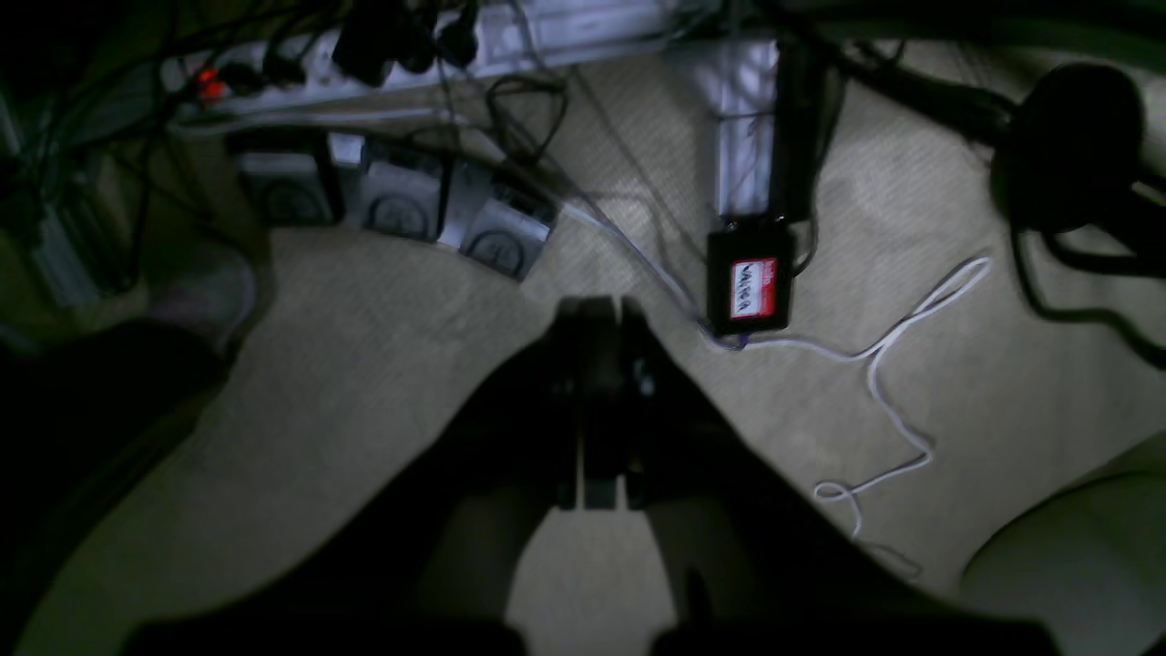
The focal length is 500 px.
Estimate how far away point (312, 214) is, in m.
0.597
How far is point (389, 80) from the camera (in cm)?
46.9
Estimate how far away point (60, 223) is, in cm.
57.2
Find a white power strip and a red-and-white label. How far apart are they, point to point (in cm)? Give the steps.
White power strip: at (488, 42), depth ≈ 46.8 cm
Red-and-white label: at (749, 282), depth ≈ 61.1 cm
Gap across the image ≈ 36.2 cm
Depth gap = 61.1 - 46.8 = 14.3 cm
Straight-line distance = √(gap across the image² + depth gap²) = √(36.2² + 14.3²) = 38.9 cm
